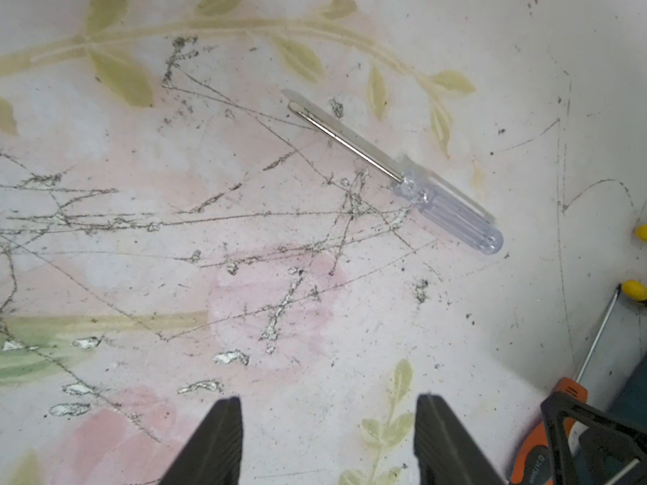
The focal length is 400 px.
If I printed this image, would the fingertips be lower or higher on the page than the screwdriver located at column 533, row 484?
higher
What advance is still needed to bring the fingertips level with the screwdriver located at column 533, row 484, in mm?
roughly 89 mm
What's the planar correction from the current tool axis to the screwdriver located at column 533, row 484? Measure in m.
0.130 m to the right; 0.183 m down
